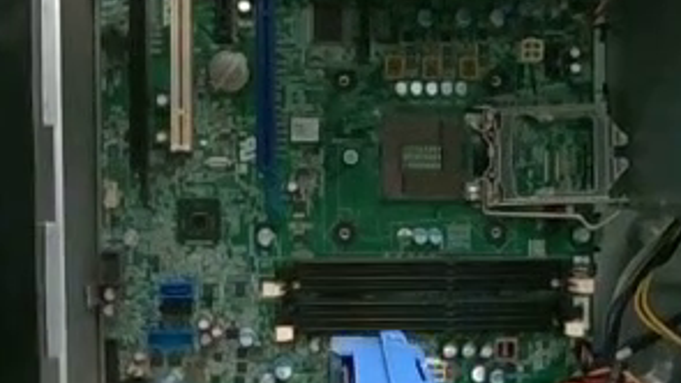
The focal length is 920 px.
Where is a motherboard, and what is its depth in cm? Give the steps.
Pixel: (354, 141)
Edges: (100, 149), (619, 149)
Size in the image = 619 - 100 = 519 px
Actual size: about 25.0 cm
Depth = focal length * actual size / size in the image = 920 * 25.0 / 519 = 44.3 cm
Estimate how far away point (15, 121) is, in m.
0.291
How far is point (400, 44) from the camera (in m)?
0.450
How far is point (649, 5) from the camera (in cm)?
40.2
